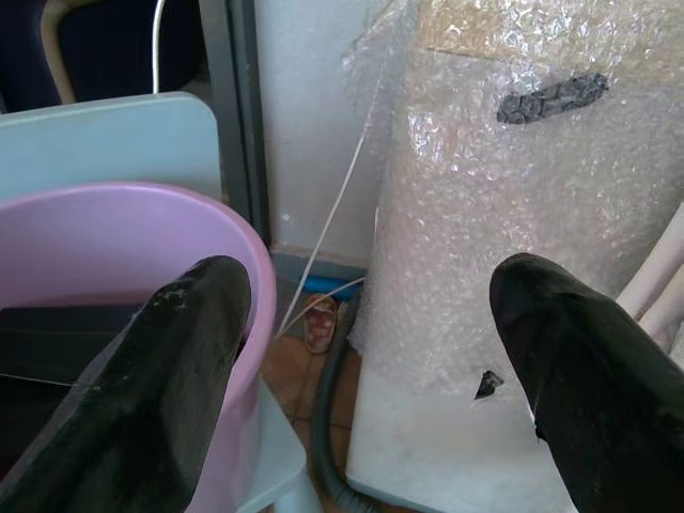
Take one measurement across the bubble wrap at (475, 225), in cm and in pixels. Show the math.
Actual size ≈ 18.1 cm
Opposite edges: (379, 211), (648, 252)
Size in the image = √((648 - 379)² + (252 - 211)²) = 272 px
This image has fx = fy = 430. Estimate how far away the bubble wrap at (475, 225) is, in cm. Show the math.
Distance = focal length · actual size / size in the image = 430 · 18.1 / 272 = 28.6 cm
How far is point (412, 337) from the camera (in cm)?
38.4
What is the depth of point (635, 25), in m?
0.217
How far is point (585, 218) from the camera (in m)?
0.273
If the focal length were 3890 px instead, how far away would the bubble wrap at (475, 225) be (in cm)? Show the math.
Distance = focal length · actual size / size in the image = 3890 · 18.1 / 272 = 258.9 cm
